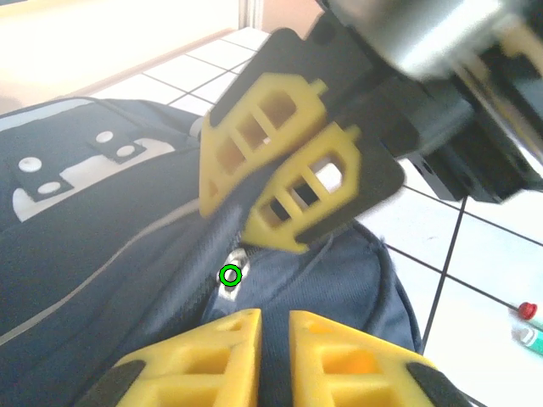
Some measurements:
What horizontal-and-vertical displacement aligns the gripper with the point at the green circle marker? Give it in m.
Left: 0.013 meters, up: 0.011 meters
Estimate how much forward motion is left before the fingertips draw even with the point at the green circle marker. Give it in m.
0.009 meters
